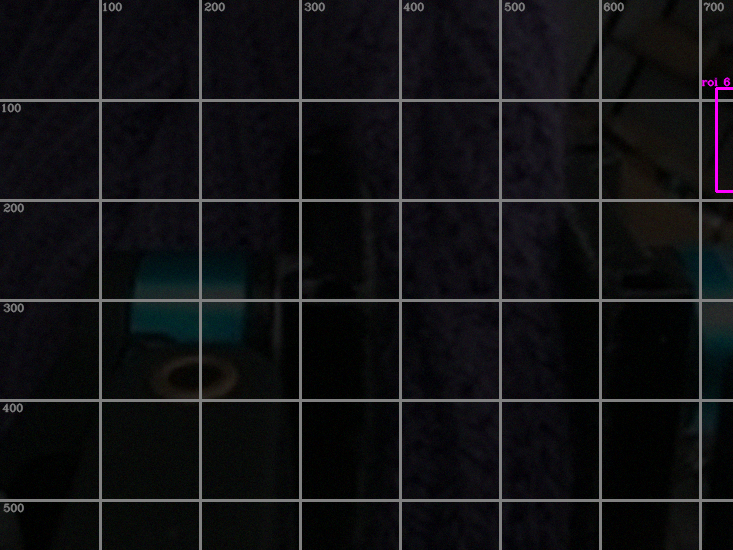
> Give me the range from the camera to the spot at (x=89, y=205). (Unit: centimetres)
That's 10.7cm.
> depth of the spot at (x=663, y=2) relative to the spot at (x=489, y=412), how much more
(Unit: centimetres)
The spot at (x=663, y=2) is farther by 321.2cm.
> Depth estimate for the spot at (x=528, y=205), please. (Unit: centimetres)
I'd estimate 8.7cm.
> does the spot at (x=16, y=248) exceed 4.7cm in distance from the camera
Yes
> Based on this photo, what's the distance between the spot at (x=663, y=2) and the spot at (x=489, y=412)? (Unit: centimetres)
It's about 345.8cm.
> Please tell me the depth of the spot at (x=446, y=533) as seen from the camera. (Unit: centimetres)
About 8.3cm.
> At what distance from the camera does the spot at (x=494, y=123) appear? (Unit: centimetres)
8.7cm or so.
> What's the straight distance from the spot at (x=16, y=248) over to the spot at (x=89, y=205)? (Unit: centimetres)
Looks like 1.0cm.
